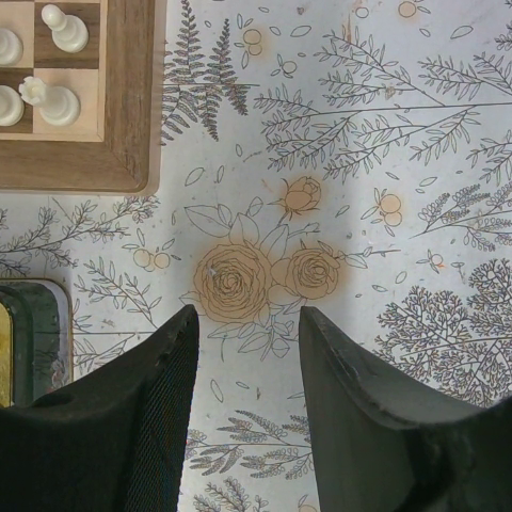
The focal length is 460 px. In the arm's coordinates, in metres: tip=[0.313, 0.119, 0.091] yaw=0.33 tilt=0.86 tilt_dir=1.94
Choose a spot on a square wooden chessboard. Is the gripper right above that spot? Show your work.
Square wooden chessboard: at (95, 155)
Where the gripper would land: (259, 294)
Offset right in the picture ≈ -0.074 m
Offset up in the picture ≈ 0.067 m
Picture right, in the arm's axes = (cos(yaw), sin(yaw)) = (cos(0.33), sin(0.33)) = (0.946, 0.324)
Picture up, in the arm's axes = (-sin(yaw), cos(yaw)) = (-0.324, 0.946)
Move = offset right × picture right + offset up × picture up = -0.074 × (0.946, 0.324) + 0.067 × (-0.324, 0.946) = (-0.092, 0.039) m
Goal = tip + move = (0.313, 0.119) + (-0.092, 0.039) = (0.221, 0.158) m
Length of the move = √((-0.092)² + 0.039²) = 0.100 m
Lined up (within 0.02 m)? 0.100 ≥ 0.02, so no
